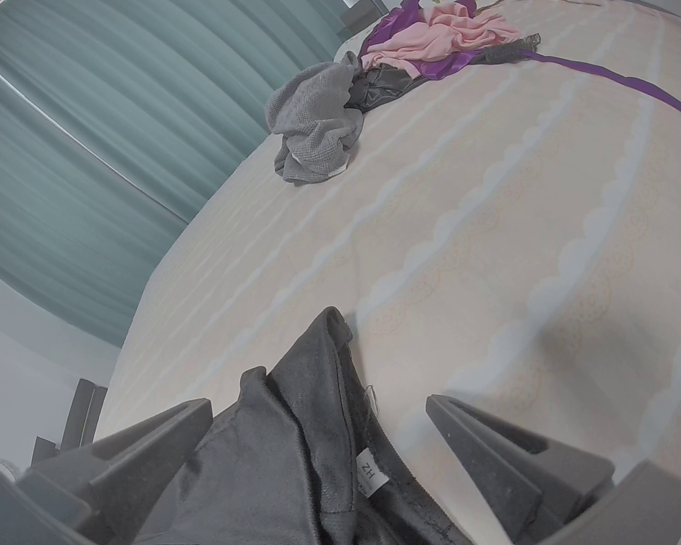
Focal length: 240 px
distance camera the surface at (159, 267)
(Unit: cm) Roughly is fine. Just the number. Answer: 112
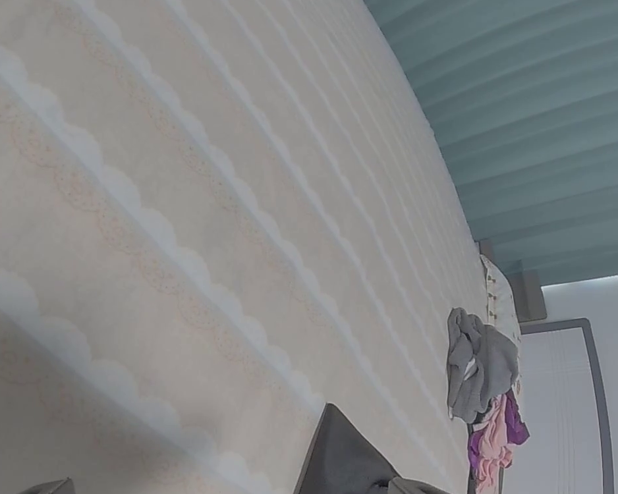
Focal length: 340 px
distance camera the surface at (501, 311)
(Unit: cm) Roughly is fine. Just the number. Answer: 125
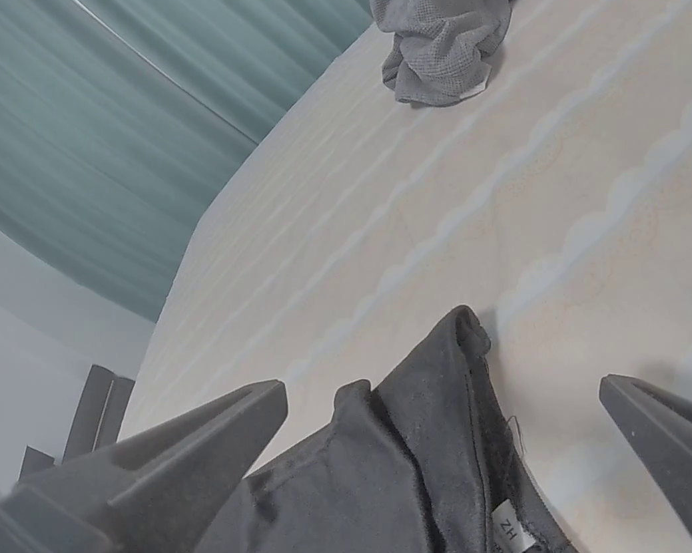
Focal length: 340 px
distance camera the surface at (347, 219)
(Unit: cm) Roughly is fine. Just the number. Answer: 33
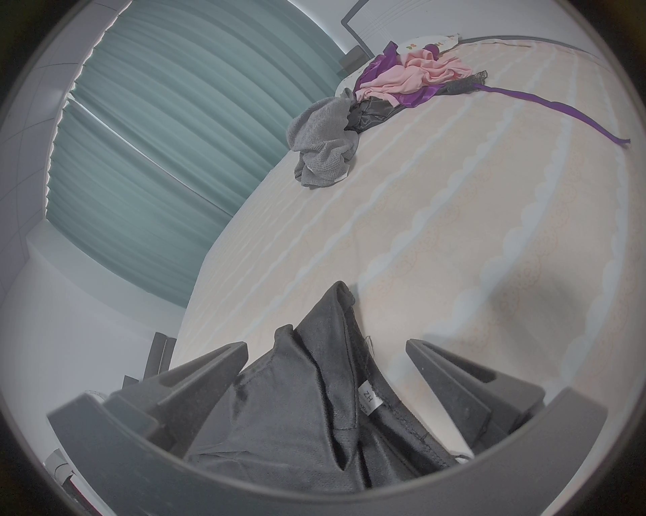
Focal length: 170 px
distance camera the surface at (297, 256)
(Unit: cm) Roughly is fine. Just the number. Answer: 26
